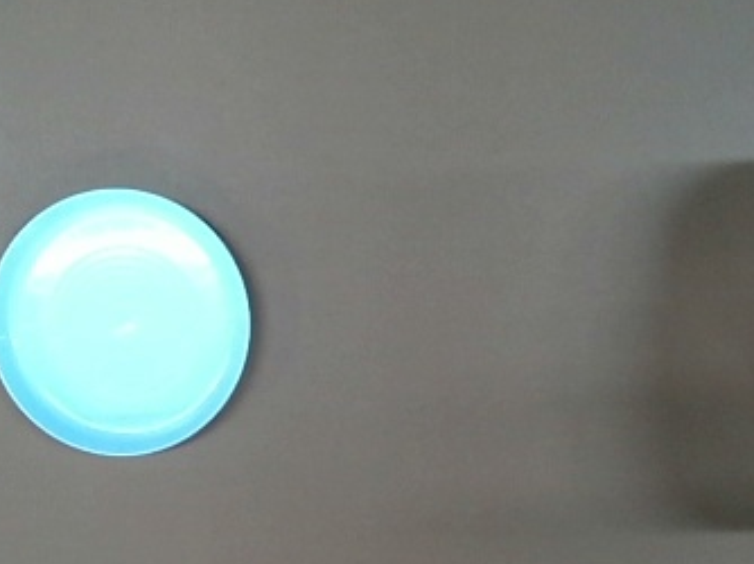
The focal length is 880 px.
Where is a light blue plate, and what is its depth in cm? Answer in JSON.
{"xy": [116, 298], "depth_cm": 62.1}
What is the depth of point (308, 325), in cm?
62.1
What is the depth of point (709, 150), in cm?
59.1
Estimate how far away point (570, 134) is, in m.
0.595
